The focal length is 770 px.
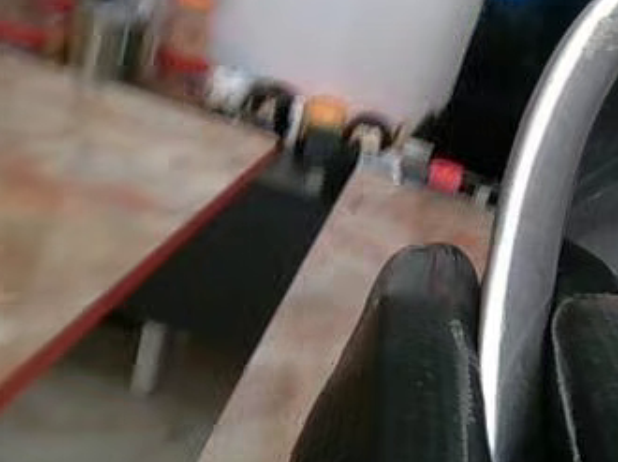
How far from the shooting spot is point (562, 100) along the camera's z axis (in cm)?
8.0

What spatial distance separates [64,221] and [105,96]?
42.2cm

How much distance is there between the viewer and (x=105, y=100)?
973mm

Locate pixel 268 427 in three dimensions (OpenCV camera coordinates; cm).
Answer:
(-2.0, 10.4, 41.3)

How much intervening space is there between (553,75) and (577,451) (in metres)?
0.043

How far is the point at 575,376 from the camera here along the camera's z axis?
0.063m

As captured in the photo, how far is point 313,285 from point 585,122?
0.539 m

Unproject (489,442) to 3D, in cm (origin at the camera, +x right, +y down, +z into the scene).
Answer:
(1.6, 1.8, 6.4)

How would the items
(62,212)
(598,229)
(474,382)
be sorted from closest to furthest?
(474,382) → (598,229) → (62,212)

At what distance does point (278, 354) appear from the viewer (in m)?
0.491

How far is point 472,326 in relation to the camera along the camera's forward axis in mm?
70

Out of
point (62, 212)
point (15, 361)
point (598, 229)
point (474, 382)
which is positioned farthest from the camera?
point (62, 212)

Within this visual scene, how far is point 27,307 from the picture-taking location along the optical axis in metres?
0.470

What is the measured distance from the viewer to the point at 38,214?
0.595m

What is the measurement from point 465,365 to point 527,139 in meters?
0.027

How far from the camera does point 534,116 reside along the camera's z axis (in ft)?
0.261

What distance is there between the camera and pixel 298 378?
0.466 metres

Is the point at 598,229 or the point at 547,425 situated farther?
the point at 598,229

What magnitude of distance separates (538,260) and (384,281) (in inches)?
0.61

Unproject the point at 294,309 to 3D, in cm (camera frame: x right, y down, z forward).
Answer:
(-0.8, 5.7, 55.9)

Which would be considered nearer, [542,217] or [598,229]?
[542,217]

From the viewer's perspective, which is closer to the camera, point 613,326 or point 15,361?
point 613,326
